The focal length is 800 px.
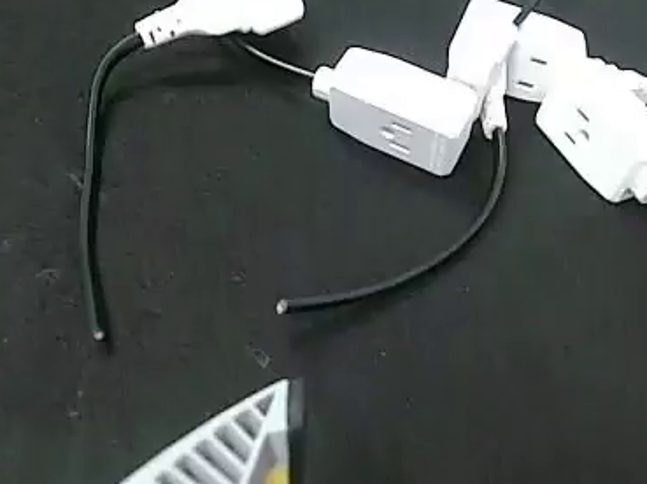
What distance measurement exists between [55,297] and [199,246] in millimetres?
44

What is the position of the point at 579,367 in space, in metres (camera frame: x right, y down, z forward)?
(0.077, 0.038, 0.238)

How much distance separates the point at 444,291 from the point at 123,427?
10.5 centimetres

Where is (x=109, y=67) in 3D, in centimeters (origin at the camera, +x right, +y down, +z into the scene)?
(-7.2, -5.9, 27.2)

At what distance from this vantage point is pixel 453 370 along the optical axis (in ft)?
0.75

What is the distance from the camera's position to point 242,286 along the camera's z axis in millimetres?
233

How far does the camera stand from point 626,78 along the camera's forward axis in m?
0.30

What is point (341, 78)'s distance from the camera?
0.884ft

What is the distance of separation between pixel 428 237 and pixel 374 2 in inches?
5.20

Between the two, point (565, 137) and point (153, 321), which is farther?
point (565, 137)

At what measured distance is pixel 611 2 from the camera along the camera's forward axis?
38.8 cm

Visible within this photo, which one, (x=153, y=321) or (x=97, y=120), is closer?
(x=153, y=321)

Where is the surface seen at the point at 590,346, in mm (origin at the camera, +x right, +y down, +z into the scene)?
(82, 32, 244)

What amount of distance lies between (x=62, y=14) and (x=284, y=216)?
12.1cm

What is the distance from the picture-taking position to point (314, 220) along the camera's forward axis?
25.6 centimetres

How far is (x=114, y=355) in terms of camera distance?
0.21 metres

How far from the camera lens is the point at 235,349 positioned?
0.719ft

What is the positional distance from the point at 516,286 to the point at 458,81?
86 millimetres

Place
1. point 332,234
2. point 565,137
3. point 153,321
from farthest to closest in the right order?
point 565,137
point 332,234
point 153,321

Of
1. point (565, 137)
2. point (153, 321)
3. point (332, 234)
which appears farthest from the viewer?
point (565, 137)

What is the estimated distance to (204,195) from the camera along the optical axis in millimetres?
253

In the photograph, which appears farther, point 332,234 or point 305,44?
point 305,44

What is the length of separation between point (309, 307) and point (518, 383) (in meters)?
0.07
